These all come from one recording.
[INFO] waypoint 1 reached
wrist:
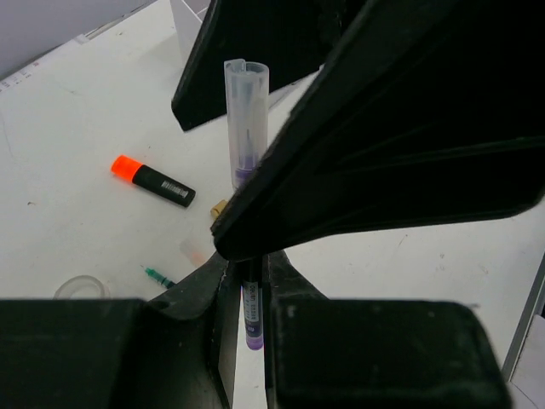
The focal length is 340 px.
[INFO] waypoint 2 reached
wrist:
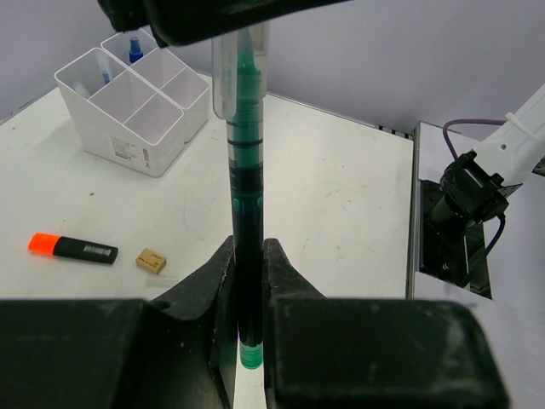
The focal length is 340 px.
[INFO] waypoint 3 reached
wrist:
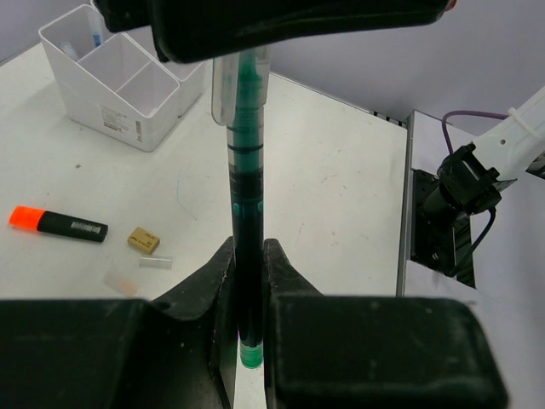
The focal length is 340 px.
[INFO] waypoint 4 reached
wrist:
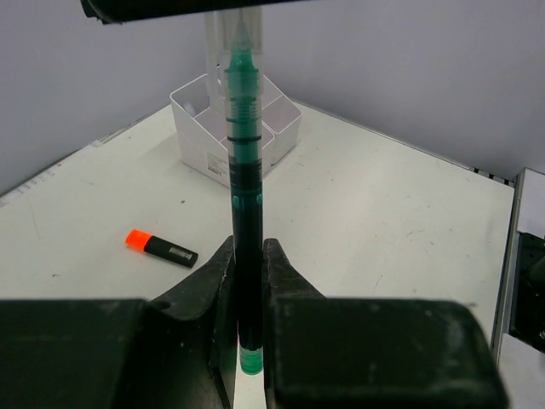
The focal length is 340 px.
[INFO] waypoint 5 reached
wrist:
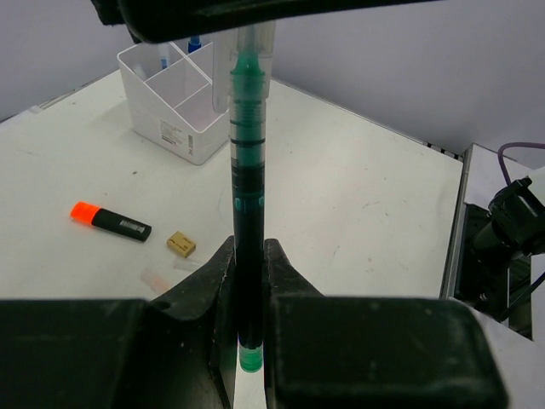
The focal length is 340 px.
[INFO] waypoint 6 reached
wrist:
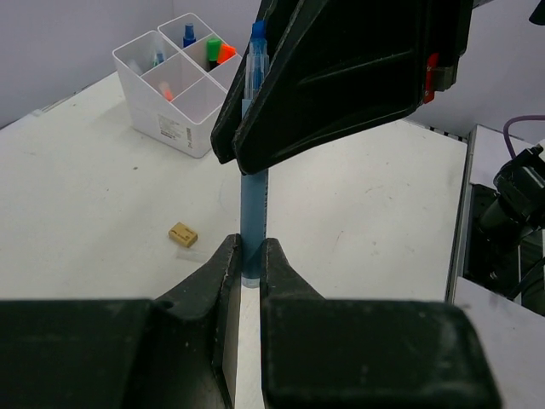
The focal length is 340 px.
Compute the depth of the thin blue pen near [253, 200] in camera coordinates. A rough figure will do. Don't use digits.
One hundred thirty-six millimetres.
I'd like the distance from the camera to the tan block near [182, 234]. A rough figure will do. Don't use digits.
Four hundred forty millimetres.
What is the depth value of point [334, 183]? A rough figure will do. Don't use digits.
Five hundred forty-six millimetres.
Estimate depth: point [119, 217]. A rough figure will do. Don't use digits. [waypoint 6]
Four hundred sixty millimetres.
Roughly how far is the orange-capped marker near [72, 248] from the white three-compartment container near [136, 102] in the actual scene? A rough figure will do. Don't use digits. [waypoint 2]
Two hundred sixty-one millimetres.
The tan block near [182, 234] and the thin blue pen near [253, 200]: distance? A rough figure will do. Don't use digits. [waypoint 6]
Three hundred twenty-four millimetres.
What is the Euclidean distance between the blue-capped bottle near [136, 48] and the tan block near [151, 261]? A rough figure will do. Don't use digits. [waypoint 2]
Three hundred fifty-nine millimetres.
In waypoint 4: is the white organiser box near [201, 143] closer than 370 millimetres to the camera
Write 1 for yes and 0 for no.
0
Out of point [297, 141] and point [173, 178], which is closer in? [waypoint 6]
Point [297, 141].
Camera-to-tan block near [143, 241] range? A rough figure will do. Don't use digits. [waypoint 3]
Four hundred twelve millimetres.
